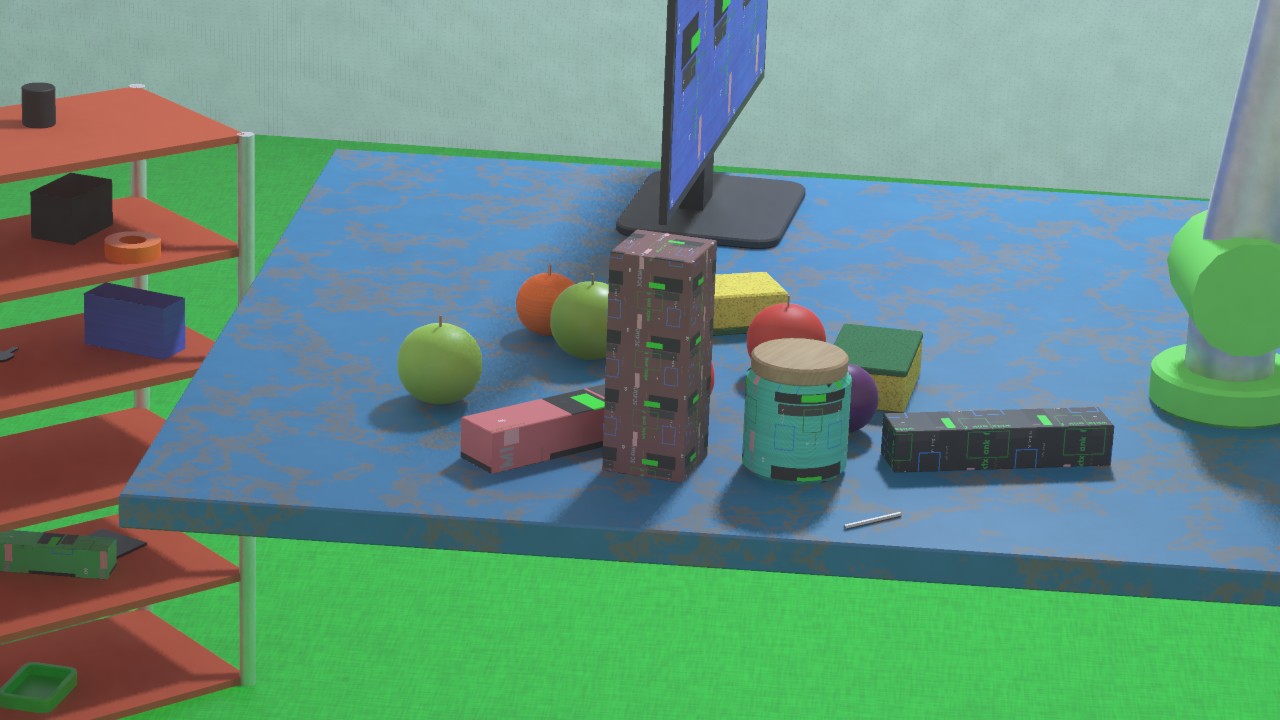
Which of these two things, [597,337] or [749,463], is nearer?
[749,463]

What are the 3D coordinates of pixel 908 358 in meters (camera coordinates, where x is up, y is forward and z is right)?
(0.001, 3.021, 0.239)

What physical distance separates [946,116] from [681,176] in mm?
3114

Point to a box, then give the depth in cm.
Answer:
(996, 439), 287.4 cm

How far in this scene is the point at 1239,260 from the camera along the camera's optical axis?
2952 millimetres

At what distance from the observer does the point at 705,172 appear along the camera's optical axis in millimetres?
3509

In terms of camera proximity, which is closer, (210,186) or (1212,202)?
(1212,202)

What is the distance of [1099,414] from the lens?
9.554ft

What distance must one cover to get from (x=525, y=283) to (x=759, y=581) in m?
1.508

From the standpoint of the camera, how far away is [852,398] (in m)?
2.917

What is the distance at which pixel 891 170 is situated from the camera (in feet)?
21.031

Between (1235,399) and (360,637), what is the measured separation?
1.677 meters

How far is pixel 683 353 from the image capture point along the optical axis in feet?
9.154

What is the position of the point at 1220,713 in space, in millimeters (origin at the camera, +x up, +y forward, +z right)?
(-442, 4252, 726)

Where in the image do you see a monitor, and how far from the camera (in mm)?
(696, 125), 3364 mm

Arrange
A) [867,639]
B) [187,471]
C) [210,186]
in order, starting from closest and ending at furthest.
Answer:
1. [187,471]
2. [867,639]
3. [210,186]

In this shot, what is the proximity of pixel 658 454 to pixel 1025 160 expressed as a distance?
3645mm

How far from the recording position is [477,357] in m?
2.965

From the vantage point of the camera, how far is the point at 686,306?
2.776 meters
